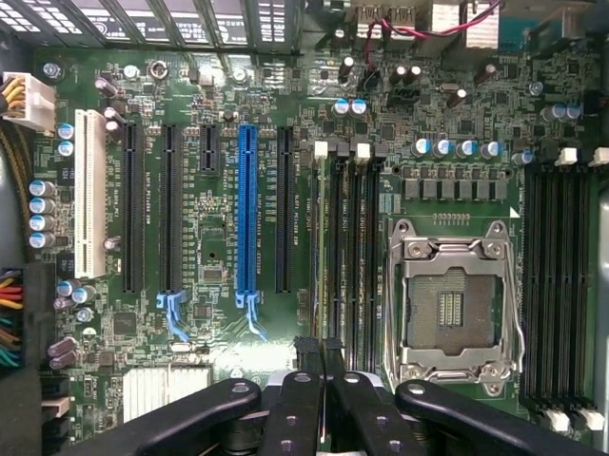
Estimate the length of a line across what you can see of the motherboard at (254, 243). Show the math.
True size ~ 31.6 cm
Edges: (32, 245), (594, 240)
Apparent size = sqrt((594 - 32)**2 + (245 - 240)**2) = 562 px
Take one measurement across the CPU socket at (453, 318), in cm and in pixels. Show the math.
True size ~ 8.3 cm
Edges: (453, 382), (455, 237)
Apparent size = sqrt((455 - 453)**2 + (382 - 237)**2) = 145 px
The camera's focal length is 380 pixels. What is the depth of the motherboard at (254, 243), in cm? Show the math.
Depth = focal length * true size / apparent size = 380 * 31.6 / 562 = 21.4 cm
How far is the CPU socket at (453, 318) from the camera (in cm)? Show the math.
Depth = focal length * true size / apparent size = 380 * 8.3 / 145 = 21.8 cm
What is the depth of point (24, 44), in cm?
19.6
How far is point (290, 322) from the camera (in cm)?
21.2
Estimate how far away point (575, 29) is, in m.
0.195
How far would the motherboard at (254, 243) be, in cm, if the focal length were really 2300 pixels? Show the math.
Depth = focal length * true size / apparent size = 2300 * 31.6 / 562 = 129.3 cm
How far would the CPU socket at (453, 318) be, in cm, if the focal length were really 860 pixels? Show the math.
Depth = focal length * true size / apparent size = 860 * 8.3 / 145 = 49.2 cm
